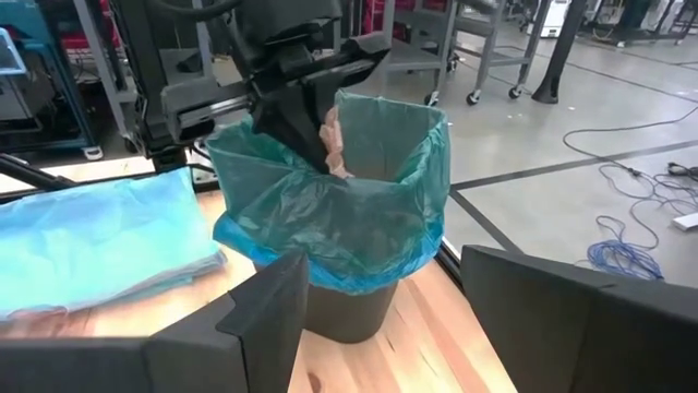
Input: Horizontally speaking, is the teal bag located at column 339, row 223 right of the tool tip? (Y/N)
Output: N
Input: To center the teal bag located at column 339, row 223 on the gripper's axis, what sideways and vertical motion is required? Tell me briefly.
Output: It's 19 millimeters left and 53 millimeters down.
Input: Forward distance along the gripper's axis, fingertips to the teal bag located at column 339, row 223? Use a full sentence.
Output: The forward distance from the fingertips along the gripper's axis to the teal bag located at column 339, row 223 is 143 millimeters.
